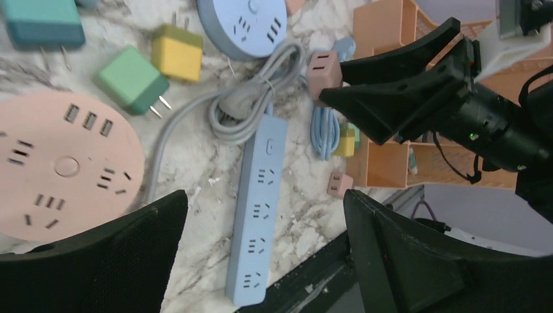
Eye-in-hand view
State whether the plug at pixel 129,79 appears left or right of the gripper.
=> left
Hey, is the pink round power strip within 20cm of your fingertips right now?
=> yes
What's the approach distance from the fingertips to the plug at pixel 129,79? No need to be exact.
=> 12cm
